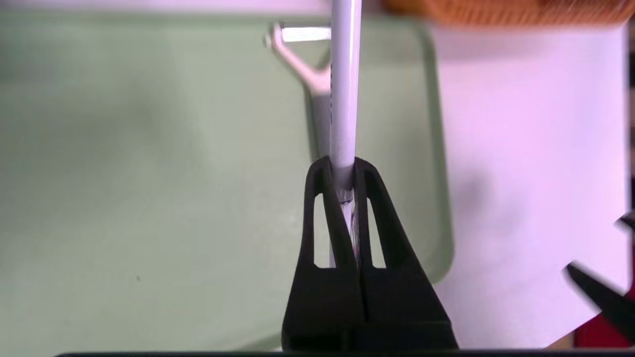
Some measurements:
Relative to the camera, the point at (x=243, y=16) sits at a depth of 24.5 cm.
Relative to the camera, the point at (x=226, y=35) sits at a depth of 24.3 cm.
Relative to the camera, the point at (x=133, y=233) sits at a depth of 22.5 cm.
